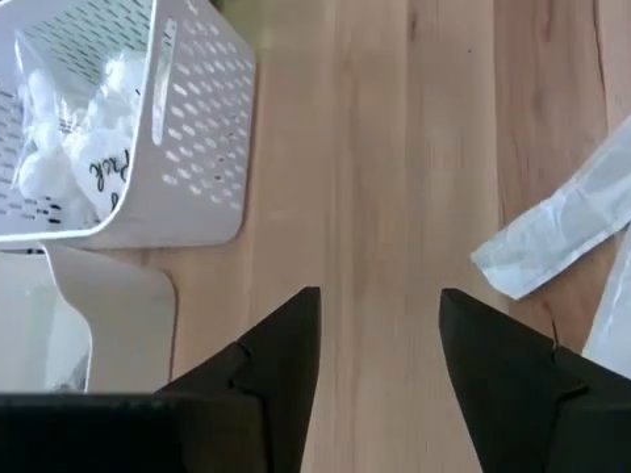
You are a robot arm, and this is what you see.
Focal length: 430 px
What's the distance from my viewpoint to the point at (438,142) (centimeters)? 20.3 cm
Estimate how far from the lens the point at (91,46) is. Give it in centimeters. 28.6 cm
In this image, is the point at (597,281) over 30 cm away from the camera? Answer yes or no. no
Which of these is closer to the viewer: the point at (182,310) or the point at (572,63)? the point at (572,63)
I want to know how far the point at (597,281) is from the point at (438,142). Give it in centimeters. 9.3 cm
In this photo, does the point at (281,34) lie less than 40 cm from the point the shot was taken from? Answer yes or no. yes
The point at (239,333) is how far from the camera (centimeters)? 24.2 cm
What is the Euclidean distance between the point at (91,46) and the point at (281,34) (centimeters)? 12.6 cm
